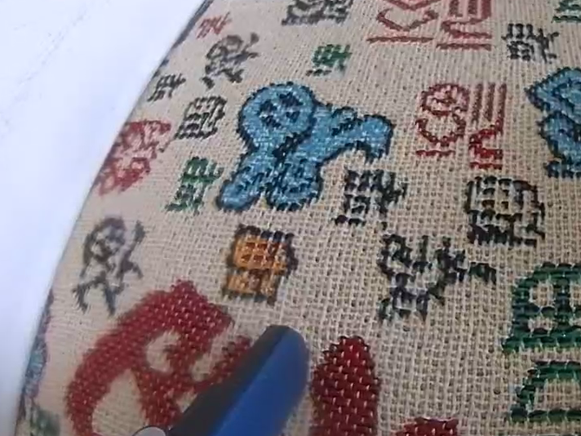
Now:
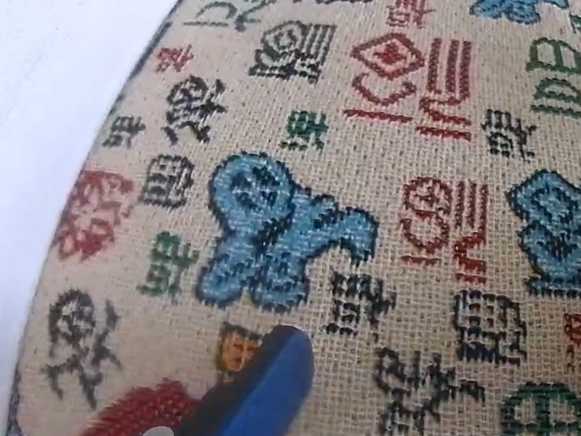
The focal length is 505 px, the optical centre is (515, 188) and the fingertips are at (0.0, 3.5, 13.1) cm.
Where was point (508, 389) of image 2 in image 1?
[522, 270]
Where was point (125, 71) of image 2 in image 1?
[170, 41]
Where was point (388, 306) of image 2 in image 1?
[398, 196]
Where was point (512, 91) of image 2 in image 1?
[534, 8]
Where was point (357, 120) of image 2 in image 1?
[380, 45]
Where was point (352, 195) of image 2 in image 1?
[371, 104]
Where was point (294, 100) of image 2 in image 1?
[321, 38]
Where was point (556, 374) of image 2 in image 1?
[578, 255]
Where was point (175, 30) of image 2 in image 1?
[217, 4]
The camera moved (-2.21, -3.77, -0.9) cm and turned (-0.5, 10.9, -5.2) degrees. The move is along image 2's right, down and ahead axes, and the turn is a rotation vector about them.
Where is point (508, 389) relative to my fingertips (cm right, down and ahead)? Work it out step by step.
Match in image 1: (522, 270)
Lens distortion: too large to triangulate
Depth ≈ 13.4 cm
Right of the camera ≈ -0.2 cm
Down from the camera ≈ 5.6 cm
Offset = (right, down, depth) − fingertips = (-0.2, 5.6, 13.4) − (0.0, 3.5, 13.1) = (-0.2, 2.1, 0.3) cm
Would the fingertips close on that exact spot? no
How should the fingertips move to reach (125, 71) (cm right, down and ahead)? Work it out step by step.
Match in image 1: (170, 41)
Lens distortion: noticeable, but triangulation still works here
Corrected for the turn = (170, 41) rotated by (0.5, -10.9, 5.2) degrees = (23, -30)
Shift in x = 23 − 125 = -102 px
Pixels from centre = 23 − 515 = -492 px
Depth = (focal length × move right − pixels from centre × move ahead) / shift = (505 × (-2.21) − (-492) × (-0.9)) / (-102) = (-1116.05 − 442.8) / (-102) = -1558.85 / (-102) = 15.3 cm
Right of the camera ≈ -15.6 cm
Down from the camera ≈ -4.7 cm
Offset = (right, down, depth) − fingertips = (-15.6, -4.7, 15.3) − (0.0, 3.5, 13.1) = (-15.6, -8.2, 2.2) cm
Would the fingertips close on that exact spot? no
